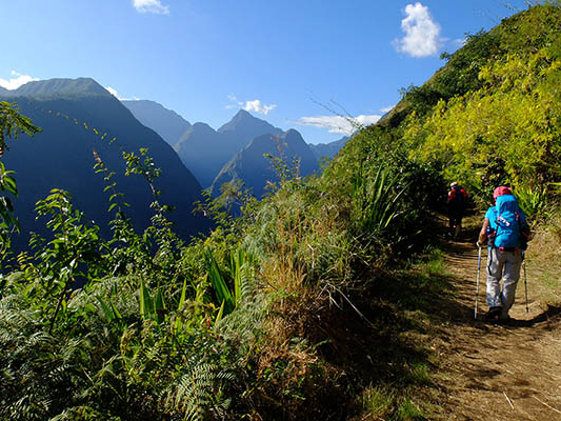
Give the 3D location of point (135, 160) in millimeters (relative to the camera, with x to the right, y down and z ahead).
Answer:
(-1861, -644, 3947)

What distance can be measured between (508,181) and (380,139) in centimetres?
333

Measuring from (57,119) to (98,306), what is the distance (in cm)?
9760

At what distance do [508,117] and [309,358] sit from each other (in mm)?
7136

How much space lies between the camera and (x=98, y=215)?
75901mm

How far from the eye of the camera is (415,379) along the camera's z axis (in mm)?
2591

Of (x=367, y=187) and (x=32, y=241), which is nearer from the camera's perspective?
(x=32, y=241)

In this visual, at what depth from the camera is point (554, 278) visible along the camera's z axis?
463 cm

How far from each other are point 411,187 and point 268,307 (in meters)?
6.51

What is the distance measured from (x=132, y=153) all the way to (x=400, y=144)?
27.2ft

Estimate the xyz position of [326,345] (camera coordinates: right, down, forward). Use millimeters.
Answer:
(441, 1274, 2821)

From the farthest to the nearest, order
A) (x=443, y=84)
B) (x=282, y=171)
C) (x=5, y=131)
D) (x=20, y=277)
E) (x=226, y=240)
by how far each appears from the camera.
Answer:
(x=443, y=84)
(x=282, y=171)
(x=226, y=240)
(x=20, y=277)
(x=5, y=131)

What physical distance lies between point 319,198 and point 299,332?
8.67 feet

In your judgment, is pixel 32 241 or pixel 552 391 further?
pixel 32 241

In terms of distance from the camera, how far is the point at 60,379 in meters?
1.53

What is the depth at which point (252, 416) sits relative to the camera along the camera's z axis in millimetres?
1940

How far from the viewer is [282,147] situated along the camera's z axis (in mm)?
5158

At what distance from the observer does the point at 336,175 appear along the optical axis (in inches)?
216

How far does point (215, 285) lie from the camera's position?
3212 mm

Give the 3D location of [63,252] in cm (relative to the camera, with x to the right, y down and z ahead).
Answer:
(-177, 34, 254)

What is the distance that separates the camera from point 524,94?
262 inches

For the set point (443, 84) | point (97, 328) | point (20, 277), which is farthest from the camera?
point (443, 84)

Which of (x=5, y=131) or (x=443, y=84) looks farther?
(x=443, y=84)
